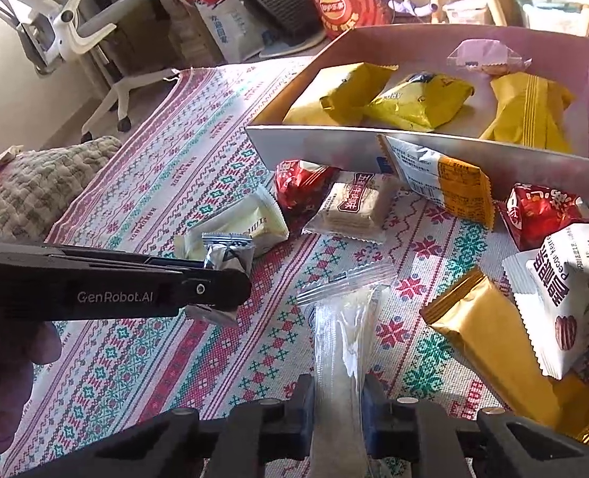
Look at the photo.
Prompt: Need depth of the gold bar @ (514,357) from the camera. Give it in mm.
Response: About 145 millimeters.

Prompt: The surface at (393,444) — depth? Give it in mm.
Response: About 83 millimeters.

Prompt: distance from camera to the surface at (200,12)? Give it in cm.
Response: About 139.4 centimeters.

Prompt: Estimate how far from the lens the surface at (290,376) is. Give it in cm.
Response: About 19.2 centimeters.

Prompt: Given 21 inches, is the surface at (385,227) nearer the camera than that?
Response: Yes.

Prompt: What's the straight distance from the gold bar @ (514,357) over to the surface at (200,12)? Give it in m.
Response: About 1.662 meters.

